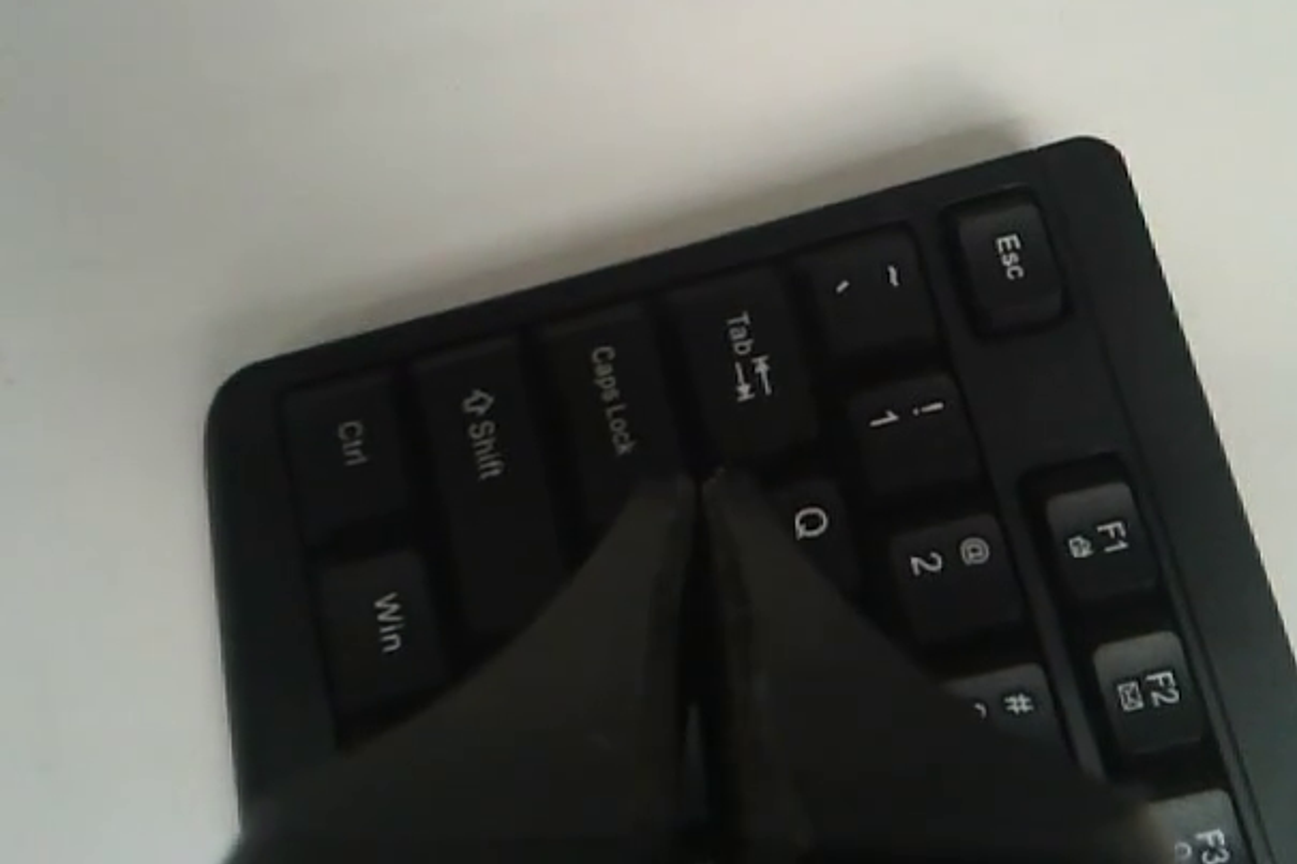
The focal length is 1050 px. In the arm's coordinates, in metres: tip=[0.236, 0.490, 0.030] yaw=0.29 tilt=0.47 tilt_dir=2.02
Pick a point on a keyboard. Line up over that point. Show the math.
Keyboard: pixel (940, 363)
Spot straight below the gripper: (710, 559)
Offset right in the picture ≈ 0.032 m
Offset up in the picture ≈ 0.029 m
Picture right, in the arm's axes = (cos(yaw), sin(yaw)) = (cos(0.29), sin(0.29)) = (0.958, 0.286)
Picture up, in the arm's axes = (-sin(yaw), cos(yaw)) = (-0.286, 0.958)
Move = offset right × picture right + offset up × picture up = 0.032 × (0.958, 0.286) + 0.029 × (-0.286, 0.958) = (0.022, 0.037) m
Goal = tip + move = (0.236, 0.490) + (0.022, 0.037) = (0.258, 0.527) m
Distance to move = √(0.022² + 0.037²) = 0.043 m
Already lined up (within 0.02 m)? 0.043 ≥ 0.02, so no
